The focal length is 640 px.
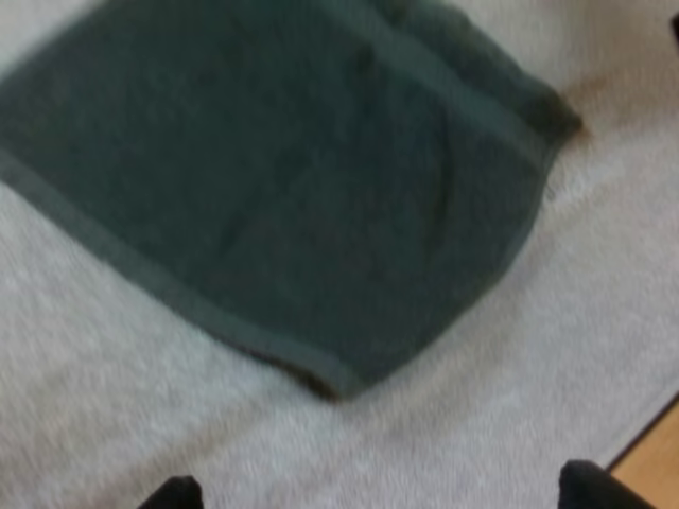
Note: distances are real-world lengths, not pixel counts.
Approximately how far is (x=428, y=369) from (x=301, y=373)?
0.244ft

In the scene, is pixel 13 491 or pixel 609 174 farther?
pixel 609 174

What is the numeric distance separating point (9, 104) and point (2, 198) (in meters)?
0.05

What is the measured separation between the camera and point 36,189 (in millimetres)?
343

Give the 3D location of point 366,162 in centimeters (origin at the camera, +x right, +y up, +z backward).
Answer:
(0.8, 6.4, -40.1)

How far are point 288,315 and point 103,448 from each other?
11.3 cm

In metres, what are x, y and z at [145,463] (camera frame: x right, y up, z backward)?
(-0.102, -0.098, -0.321)

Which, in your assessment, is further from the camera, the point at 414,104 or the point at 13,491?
the point at 414,104

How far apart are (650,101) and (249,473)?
1.261ft

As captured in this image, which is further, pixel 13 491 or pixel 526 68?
pixel 526 68

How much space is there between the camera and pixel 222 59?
0.39 m

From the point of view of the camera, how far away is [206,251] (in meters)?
0.36

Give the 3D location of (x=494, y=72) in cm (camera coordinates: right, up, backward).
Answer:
(9.7, 13.3, -44.6)

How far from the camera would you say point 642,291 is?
43.1 cm

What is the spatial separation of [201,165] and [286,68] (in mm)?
86

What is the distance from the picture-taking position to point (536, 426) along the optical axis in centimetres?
38.3

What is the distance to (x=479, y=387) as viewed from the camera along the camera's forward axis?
379 mm

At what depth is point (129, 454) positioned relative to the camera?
0.32 m

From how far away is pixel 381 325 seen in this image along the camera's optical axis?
374 mm

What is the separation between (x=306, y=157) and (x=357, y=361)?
12.6 cm

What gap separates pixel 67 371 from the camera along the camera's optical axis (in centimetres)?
32.2
